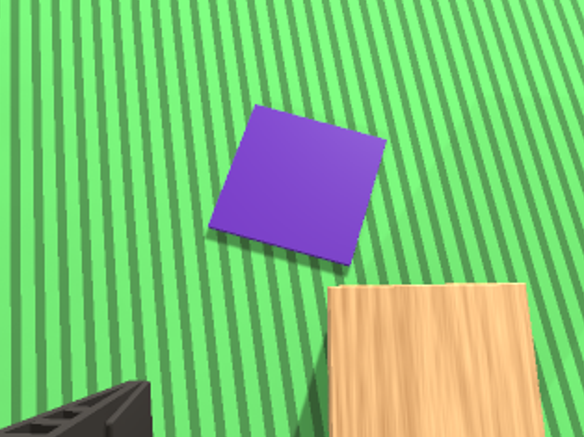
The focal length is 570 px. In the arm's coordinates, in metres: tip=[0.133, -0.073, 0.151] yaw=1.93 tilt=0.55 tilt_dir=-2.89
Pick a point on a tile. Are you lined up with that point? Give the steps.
Tile: pixel (300, 185)
Where the gripper would land: (388, 435)
Gap right in the image ≈ -0.034 m
Gap up in the image ≈ 0.103 m
Image right, in the arm's axes = (cos(yaw), sin(yaw)) = (cos(1.93), sin(1.93)) = (-0.352, 0.936)
Image up, in the arm's axes = (-sin(yaw), cos(yaw)) = (-0.936, -0.352)
Move = gap right × image right + gap up × image up = -0.034 × (-0.352, 0.936) + 0.103 × (-0.936, -0.352) = (-0.084, -0.068) m
New position = tip + move = (0.133, -0.073) + (-0.084, -0.068) = (0.049, -0.141) m
Length of the move = √((-0.084)² + (-0.068)²) = 0.108 m
Lined up (within 0.02 m)? 0.108 ≥ 0.02, so no
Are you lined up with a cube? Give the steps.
Cube: pixel (434, 395)
Where the gripper would land: (388, 435)
Gap right in the image ≈ 0.013 m
Gap up in the image ≈ 0.011 m
Image right, in the arm's axes = (cos(yaw), sin(yaw)) = (cos(1.93), sin(1.93)) = (-0.352, 0.936)
Image up, in the arm's axes = (-sin(yaw), cos(yaw)) = (-0.936, -0.352)
Move = gap right × image right + gap up × image up = 0.013 × (-0.352, 0.936) + 0.011 × (-0.936, -0.352) = (-0.015, 0.008) m
New position = tip + move = (0.133, -0.073) + (-0.015, 0.008) = (0.118, -0.065) m
Length of the move = √((-0.015)² + 0.008²) = 0.017 m
Lined up (within 0.02 m)? 0.017 < 0.02, so yes
